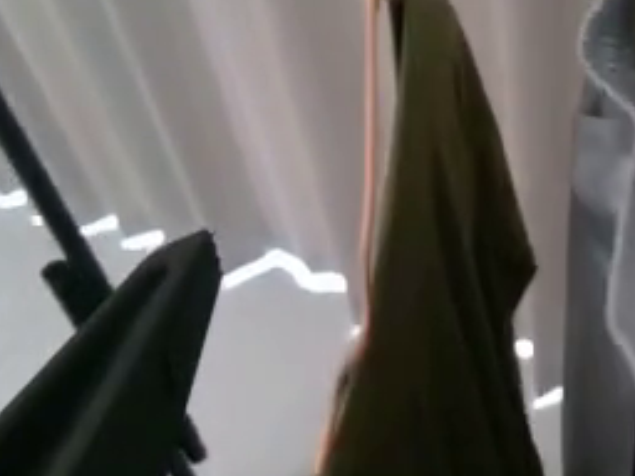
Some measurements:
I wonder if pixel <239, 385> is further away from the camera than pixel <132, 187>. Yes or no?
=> No
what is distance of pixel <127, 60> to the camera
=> 161 cm, roughly.
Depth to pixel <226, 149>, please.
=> Roughly 170 cm.
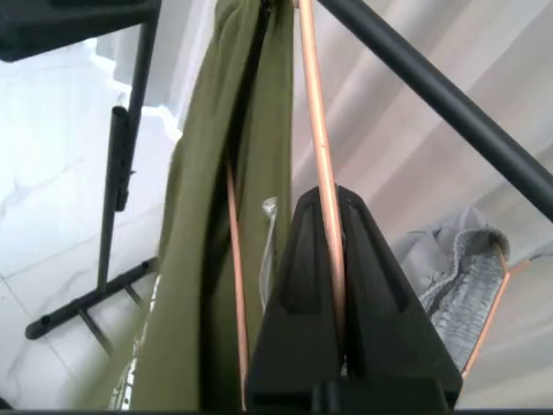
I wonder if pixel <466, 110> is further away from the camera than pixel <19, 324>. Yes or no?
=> No
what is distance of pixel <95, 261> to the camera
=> 123 cm, roughly.
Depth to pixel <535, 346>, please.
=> Roughly 103 cm.
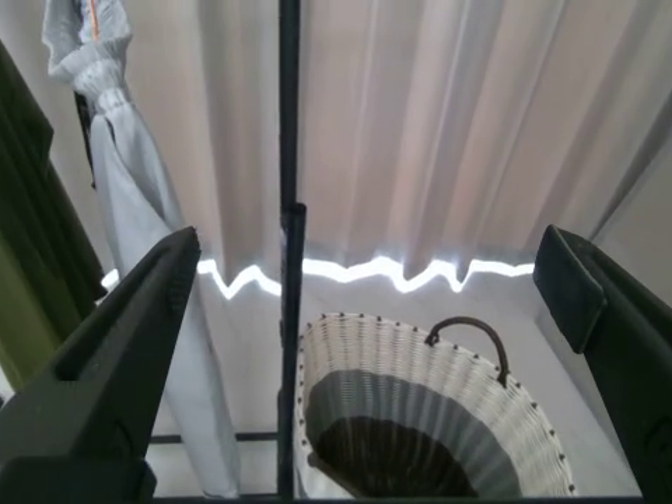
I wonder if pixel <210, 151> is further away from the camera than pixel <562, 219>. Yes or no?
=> No
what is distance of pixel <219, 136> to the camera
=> 120 cm, roughly.
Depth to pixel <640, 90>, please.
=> Roughly 129 cm.
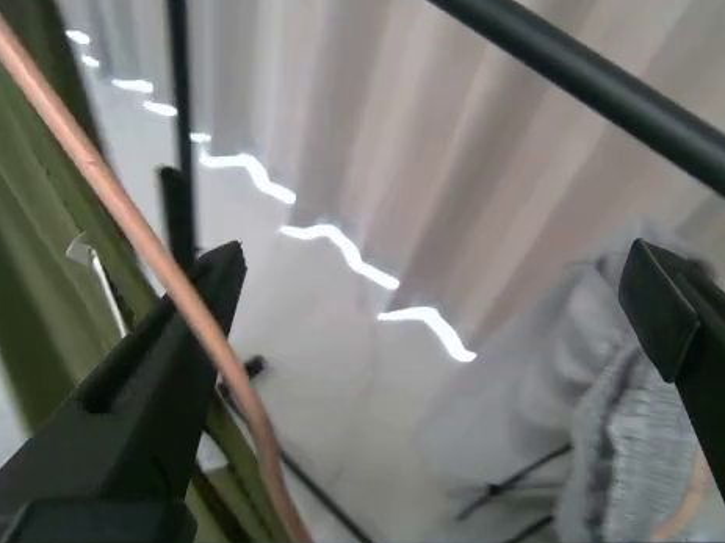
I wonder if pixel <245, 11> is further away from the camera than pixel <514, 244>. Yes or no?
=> Yes
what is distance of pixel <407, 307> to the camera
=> 150 cm, roughly.
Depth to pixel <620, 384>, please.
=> Roughly 34 cm.
